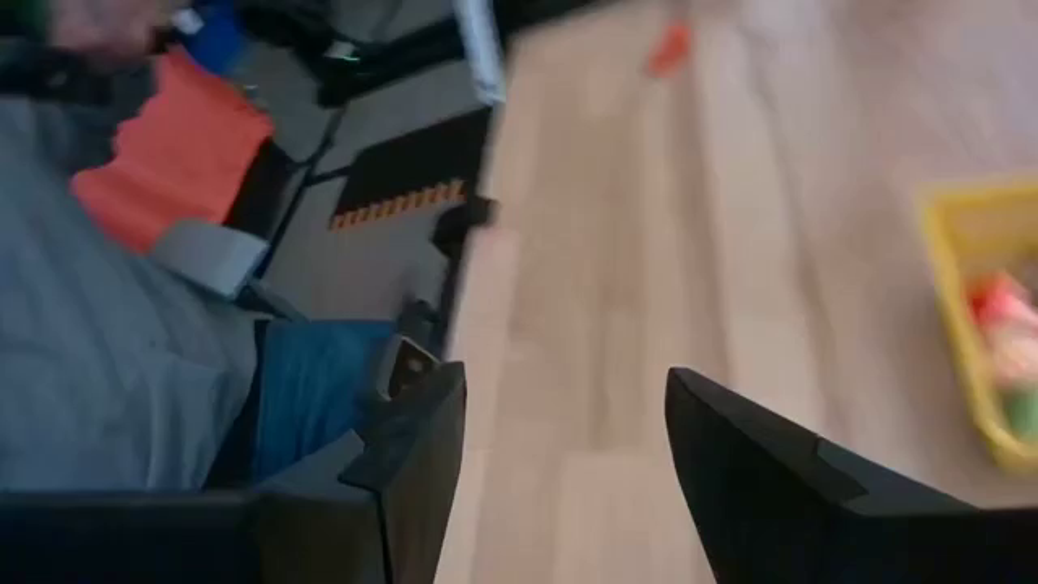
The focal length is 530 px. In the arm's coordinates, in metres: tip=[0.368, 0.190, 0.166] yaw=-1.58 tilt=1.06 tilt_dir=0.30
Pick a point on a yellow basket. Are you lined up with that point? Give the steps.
Yellow basket: pixel (982, 218)
Spot straight below the gripper: (735, 539)
Offset right in the image ≈ 0.131 m
Offset up in the image ≈ 0.107 m
Image right, in the arm's axes = (cos(yaw), sin(yaw)) = (cos(-1.58), sin(-1.58)) = (-0.009, -1.000)
Image up, in the arm's axes = (-sin(yaw), cos(yaw)) = (1.000, -0.009)
Move = offset right × image right + offset up × image up = 0.131 × (-0.009, -1.000) + 0.107 × (1.000, -0.009) = (0.106, -0.132) m
New position = tip + move = (0.368, 0.190) + (0.106, -0.132) = (0.474, 0.058) m
Length of the move = √(0.106² + (-0.132)²) = 0.169 m
Lined up (within 0.02 m)? 0.169 ≥ 0.02, so no
